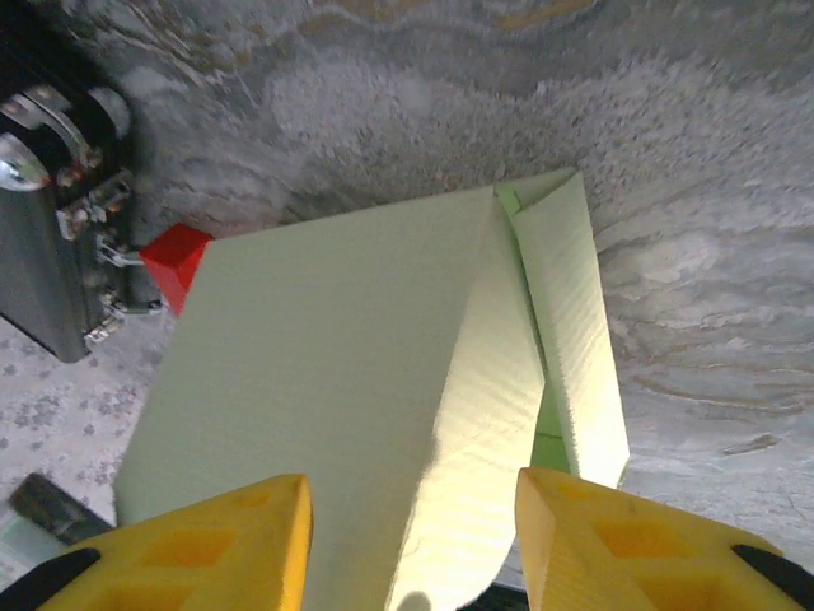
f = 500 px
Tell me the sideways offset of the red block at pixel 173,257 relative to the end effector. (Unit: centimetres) Left 12.7 centimetres
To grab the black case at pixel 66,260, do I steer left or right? Left
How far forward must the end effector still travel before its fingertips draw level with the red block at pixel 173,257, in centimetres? 18.3 centimetres
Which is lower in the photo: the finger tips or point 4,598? Point 4,598
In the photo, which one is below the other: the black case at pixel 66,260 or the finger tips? The finger tips
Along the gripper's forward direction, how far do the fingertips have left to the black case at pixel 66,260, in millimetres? 183 millimetres
